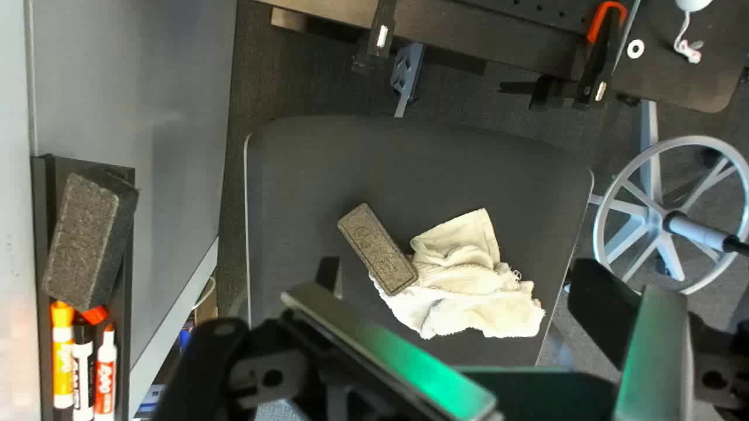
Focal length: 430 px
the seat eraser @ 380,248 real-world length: 13 centimetres.
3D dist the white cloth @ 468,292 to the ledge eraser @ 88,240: 47 centimetres.
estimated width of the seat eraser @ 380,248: 5 centimetres.
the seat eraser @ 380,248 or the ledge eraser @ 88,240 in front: The ledge eraser.
